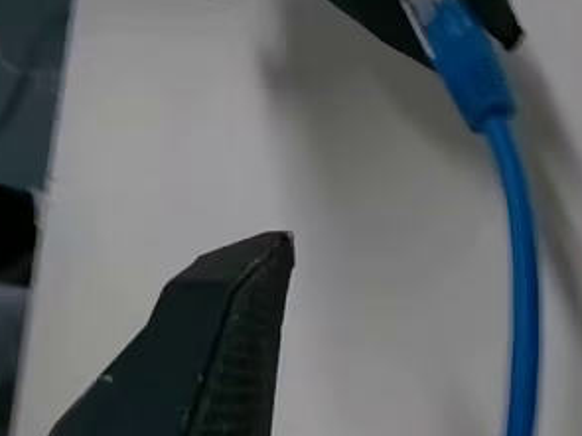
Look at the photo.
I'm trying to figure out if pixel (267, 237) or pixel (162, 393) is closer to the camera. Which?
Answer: Pixel (162, 393) sits closer.
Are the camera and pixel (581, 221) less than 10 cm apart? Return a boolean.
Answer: False
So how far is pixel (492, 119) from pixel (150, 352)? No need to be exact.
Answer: Best guess: 10 cm.
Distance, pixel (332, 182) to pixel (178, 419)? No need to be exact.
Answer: 15 cm or so.
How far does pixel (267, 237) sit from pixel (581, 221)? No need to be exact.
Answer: Approximately 11 cm.
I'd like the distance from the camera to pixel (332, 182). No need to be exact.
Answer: It's 21 cm away.
